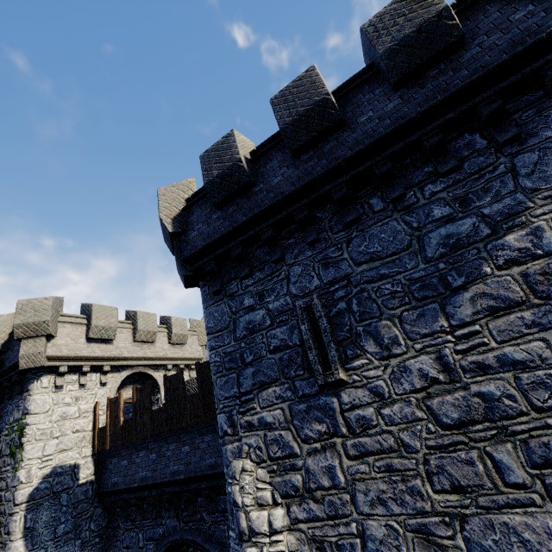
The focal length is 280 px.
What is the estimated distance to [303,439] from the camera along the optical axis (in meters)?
5.55

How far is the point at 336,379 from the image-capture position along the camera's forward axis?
17.7 feet

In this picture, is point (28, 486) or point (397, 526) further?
point (28, 486)

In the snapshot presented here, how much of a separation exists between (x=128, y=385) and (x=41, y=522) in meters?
6.40

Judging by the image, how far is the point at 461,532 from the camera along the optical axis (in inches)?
159

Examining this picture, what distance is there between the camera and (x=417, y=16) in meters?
5.50

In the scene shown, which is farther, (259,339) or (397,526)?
(259,339)

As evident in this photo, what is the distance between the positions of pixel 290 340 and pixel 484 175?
4961 mm

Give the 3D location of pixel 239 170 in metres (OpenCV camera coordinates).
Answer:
(-0.96, -2.78, 7.25)

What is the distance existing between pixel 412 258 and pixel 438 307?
1.03 metres

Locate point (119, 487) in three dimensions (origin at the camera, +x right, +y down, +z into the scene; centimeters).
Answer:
(-657, 889, 1159)

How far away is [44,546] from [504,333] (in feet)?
53.5

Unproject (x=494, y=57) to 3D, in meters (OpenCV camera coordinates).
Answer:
(3.99, -3.99, 5.04)

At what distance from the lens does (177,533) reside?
10.1 metres

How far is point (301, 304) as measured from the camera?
620 centimetres

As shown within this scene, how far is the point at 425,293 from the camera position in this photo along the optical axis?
508cm

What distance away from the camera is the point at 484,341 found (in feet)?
14.7

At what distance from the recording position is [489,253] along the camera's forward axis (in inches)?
186

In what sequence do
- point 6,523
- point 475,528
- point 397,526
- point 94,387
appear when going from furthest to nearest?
point 94,387, point 6,523, point 397,526, point 475,528

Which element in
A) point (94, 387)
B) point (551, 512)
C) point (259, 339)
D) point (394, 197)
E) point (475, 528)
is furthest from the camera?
point (94, 387)

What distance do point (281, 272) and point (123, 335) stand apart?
1318 centimetres

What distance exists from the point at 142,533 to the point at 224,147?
14805 millimetres

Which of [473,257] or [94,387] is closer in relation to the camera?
[473,257]
